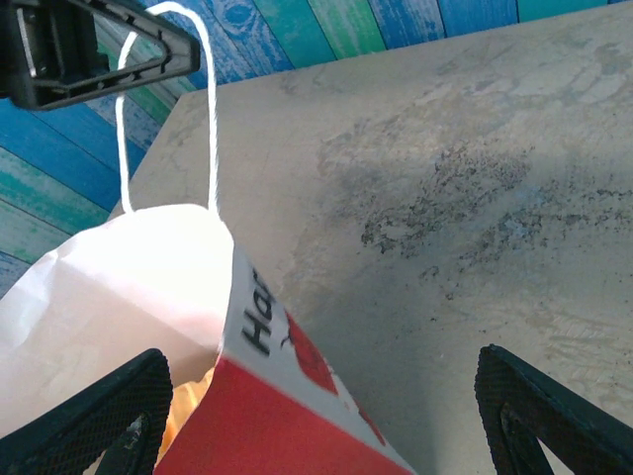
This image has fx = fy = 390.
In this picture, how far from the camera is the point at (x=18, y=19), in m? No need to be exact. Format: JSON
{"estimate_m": 0.16}

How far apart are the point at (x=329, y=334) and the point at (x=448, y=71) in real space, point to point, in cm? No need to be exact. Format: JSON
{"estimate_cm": 37}

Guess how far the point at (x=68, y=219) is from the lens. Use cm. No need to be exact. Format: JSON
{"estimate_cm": 78}

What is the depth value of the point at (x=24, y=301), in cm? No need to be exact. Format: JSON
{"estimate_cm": 22}

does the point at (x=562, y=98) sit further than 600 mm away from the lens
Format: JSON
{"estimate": false}

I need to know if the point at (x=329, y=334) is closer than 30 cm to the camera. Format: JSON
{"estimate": false}

